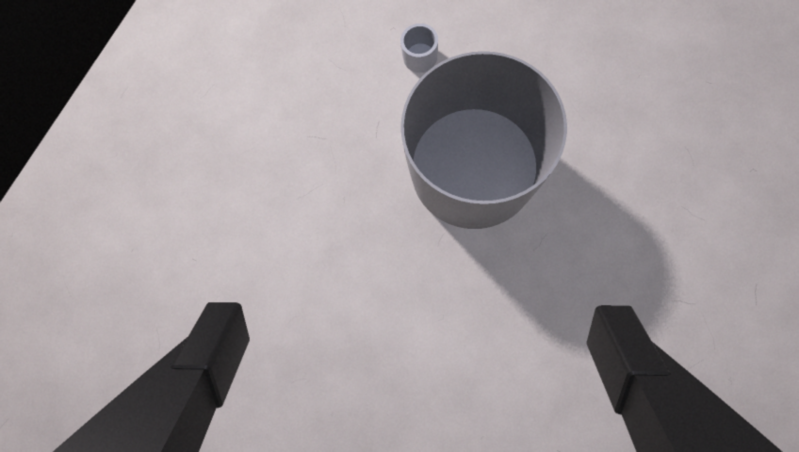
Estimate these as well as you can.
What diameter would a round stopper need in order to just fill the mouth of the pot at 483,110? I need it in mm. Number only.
102

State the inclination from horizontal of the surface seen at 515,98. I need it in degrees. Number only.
88

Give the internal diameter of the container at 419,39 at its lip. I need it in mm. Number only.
25

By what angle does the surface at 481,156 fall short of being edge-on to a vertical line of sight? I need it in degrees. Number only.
90

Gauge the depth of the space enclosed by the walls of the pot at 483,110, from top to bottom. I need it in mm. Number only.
76

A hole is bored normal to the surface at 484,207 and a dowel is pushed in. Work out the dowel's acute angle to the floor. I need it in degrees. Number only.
0

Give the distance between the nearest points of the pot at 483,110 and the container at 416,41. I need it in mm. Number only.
44

